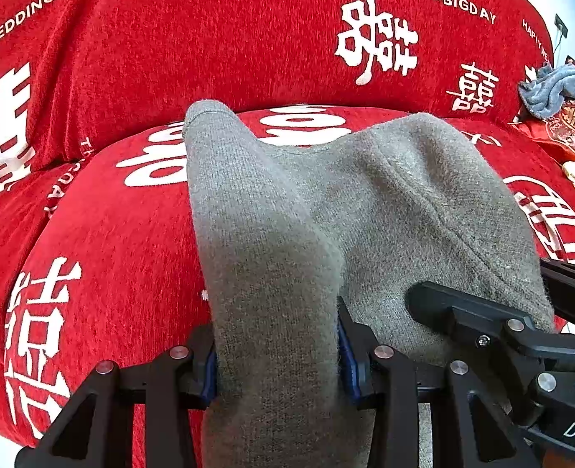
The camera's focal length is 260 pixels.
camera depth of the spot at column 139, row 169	30.5 centimeters
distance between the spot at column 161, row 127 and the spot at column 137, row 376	46.6 centimeters
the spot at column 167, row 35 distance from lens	28.8 centimeters
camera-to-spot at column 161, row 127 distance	41.2 centimeters
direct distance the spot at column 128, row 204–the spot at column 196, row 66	25.4 centimeters
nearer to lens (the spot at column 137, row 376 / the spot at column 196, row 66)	the spot at column 137, row 376
